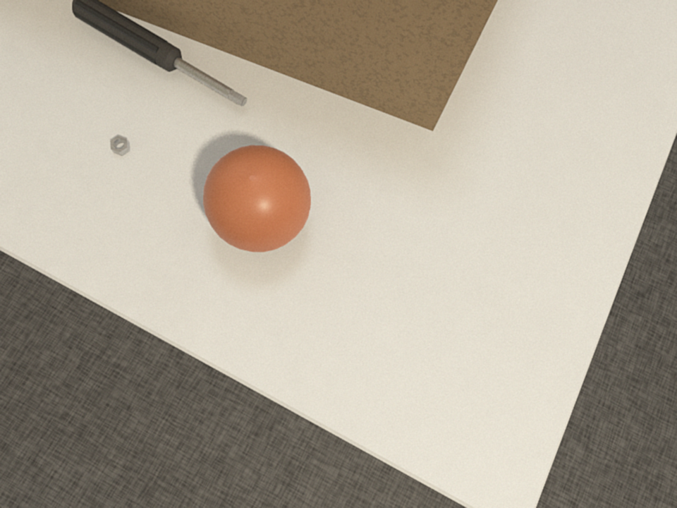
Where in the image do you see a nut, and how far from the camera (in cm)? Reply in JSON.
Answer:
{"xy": [118, 141], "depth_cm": 30.1}

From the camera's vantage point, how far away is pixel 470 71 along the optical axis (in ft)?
1.086

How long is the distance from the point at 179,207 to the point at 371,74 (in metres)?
0.135

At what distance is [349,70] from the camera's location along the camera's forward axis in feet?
0.961

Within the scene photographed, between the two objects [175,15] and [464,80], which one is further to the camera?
[464,80]

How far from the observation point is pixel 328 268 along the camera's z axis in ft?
0.958

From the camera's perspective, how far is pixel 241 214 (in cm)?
24.4

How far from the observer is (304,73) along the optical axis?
313 mm

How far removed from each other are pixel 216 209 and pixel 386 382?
0.426 ft

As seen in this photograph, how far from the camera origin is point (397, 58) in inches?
10.51

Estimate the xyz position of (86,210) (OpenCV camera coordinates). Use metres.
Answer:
(-0.145, -0.025, 0.292)

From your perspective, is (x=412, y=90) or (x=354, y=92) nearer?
(x=412, y=90)

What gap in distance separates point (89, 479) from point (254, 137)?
3.430 feet

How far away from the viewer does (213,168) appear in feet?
0.839

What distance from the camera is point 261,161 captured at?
24.7cm

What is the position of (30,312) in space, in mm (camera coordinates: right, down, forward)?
(-696, 133, 1144)

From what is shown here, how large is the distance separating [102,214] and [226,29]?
0.428 ft
